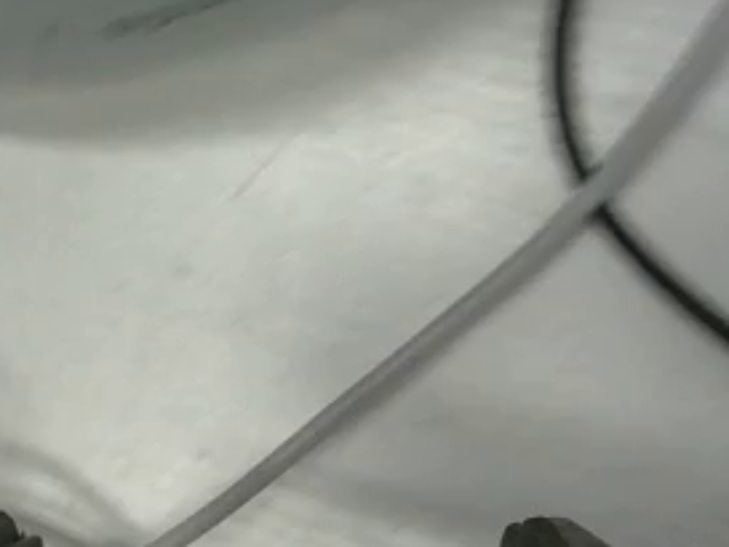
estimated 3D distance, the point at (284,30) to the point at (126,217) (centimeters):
4
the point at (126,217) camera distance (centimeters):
21
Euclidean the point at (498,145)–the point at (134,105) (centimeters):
6
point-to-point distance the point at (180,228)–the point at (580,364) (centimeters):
7
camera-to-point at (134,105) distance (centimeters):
21
